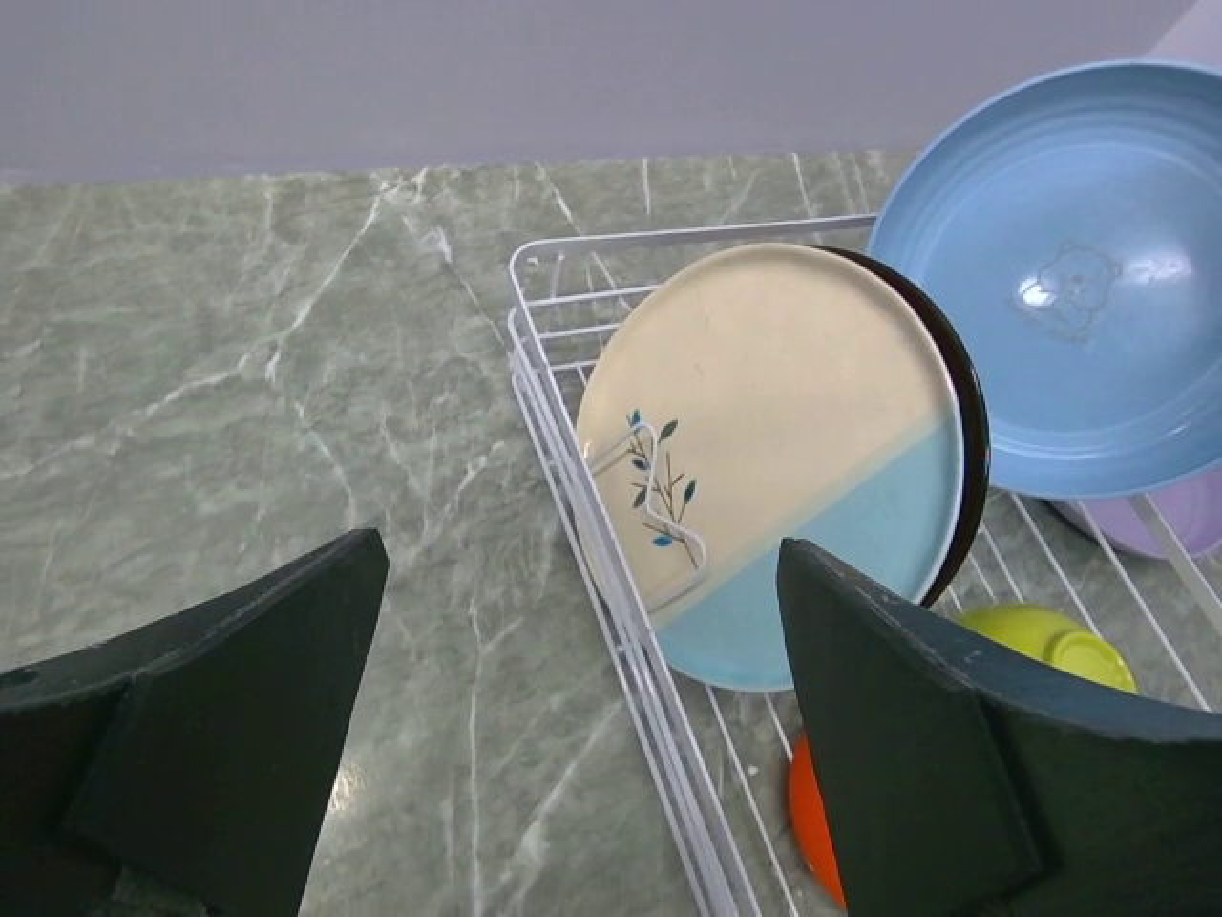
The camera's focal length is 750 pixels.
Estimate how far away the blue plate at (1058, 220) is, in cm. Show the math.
Actual span ≈ 19.8 cm
Edge pixels: (1045, 77), (1045, 497)
Span in pixels = 497 - 77 = 420 px
Depth = focal length * actual span / span in pixels = 750 * 19.8 / 420 = 35.4 cm
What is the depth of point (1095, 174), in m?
0.355
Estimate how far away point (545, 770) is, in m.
0.369
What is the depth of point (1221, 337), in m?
0.341
